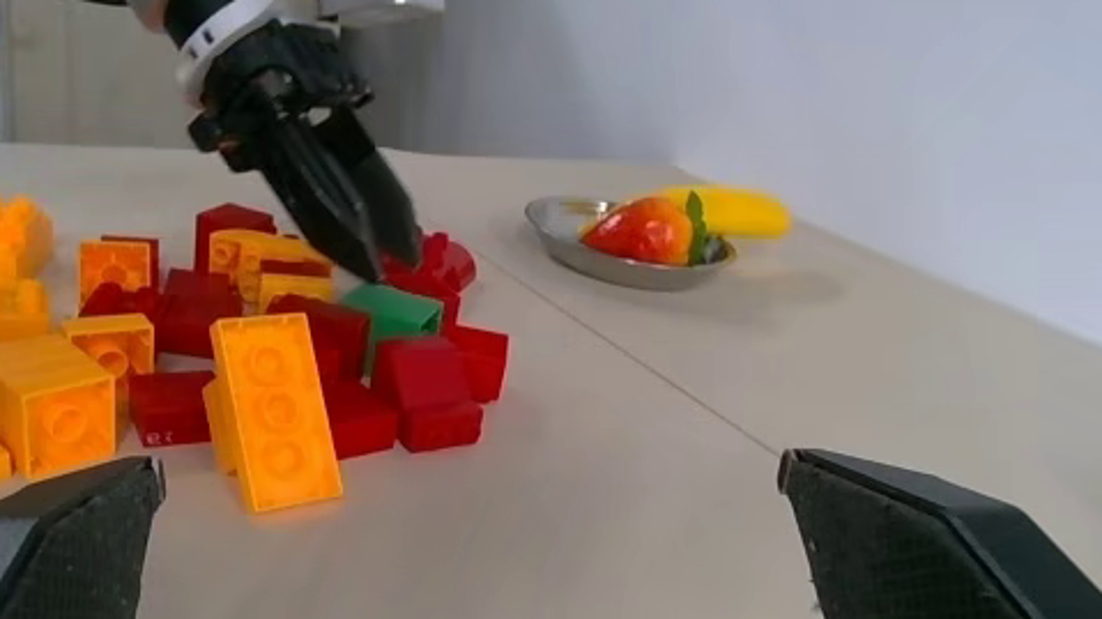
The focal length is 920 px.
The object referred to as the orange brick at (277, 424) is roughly 64 mm long.
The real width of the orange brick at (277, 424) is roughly 35 mm.
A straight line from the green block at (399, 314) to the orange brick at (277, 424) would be 107 mm long.
